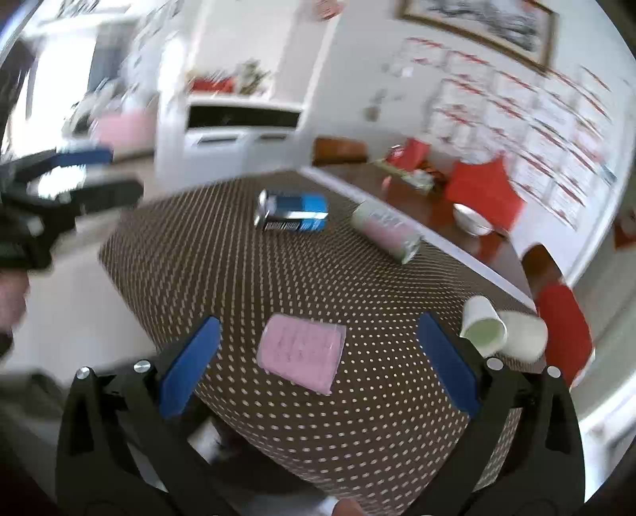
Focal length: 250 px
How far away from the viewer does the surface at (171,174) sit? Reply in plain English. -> The surface at (171,174) lies at roughly 107.2 centimetres from the camera.
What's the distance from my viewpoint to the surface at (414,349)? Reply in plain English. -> The picture puts the surface at (414,349) at a depth of 29.1 centimetres.
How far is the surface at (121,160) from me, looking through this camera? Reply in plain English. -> Along the camera's viewing axis, the surface at (121,160) is 200.0 centimetres out.
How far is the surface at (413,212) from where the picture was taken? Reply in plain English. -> In camera coordinates, the surface at (413,212) has a depth of 74.7 centimetres.
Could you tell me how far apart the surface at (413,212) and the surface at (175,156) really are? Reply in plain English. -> The 3D distance between the surface at (413,212) and the surface at (175,156) comes to 112.8 centimetres.
